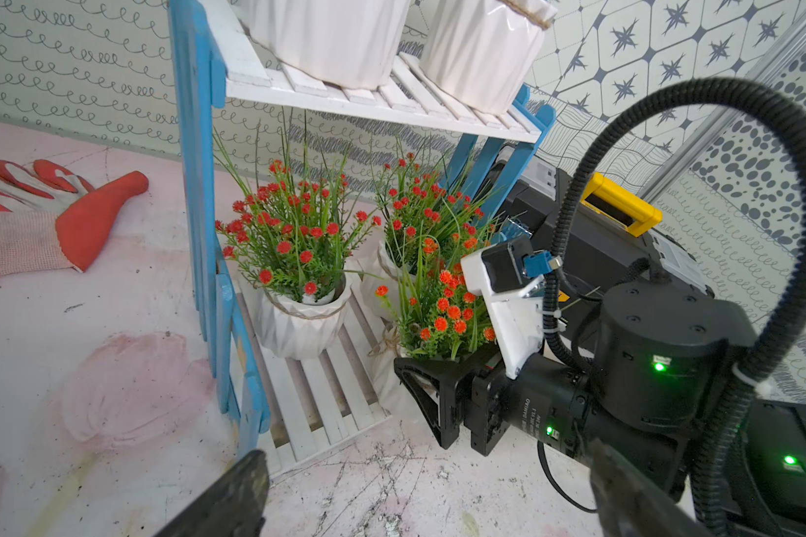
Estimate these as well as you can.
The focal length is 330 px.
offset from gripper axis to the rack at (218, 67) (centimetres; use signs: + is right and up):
-9.7, 10.2
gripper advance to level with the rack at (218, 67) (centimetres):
11.4
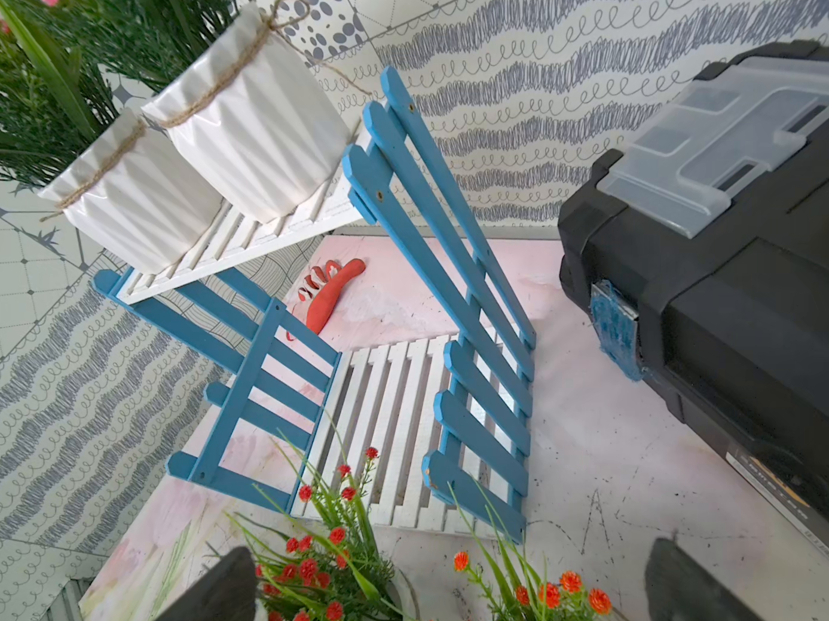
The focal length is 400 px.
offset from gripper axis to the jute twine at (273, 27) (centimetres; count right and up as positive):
-9.9, 13.2
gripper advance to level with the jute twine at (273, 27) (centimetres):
20.9
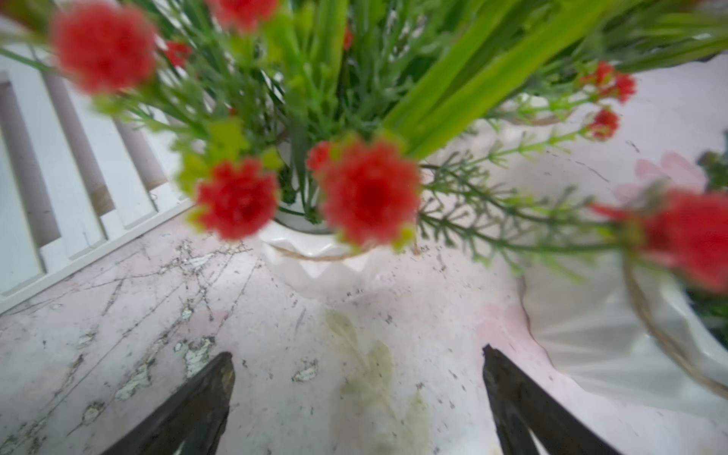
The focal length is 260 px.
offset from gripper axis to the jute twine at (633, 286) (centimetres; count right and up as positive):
11.7, 1.6
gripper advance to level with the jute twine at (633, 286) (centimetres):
2.3
